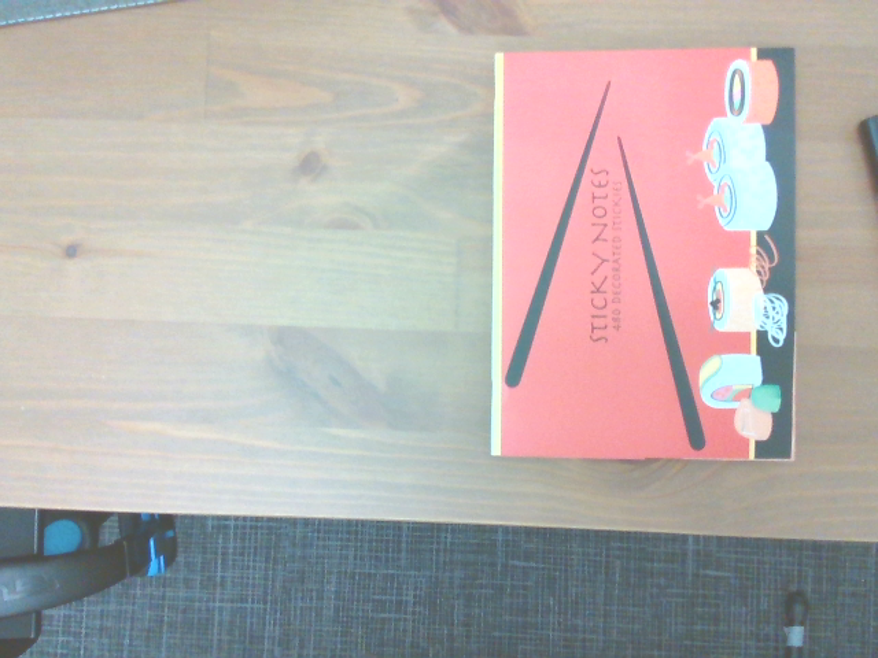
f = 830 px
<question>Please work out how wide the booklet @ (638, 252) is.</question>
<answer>5.0 inches</answer>
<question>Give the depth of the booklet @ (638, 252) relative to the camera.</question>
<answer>14.3 inches</answer>
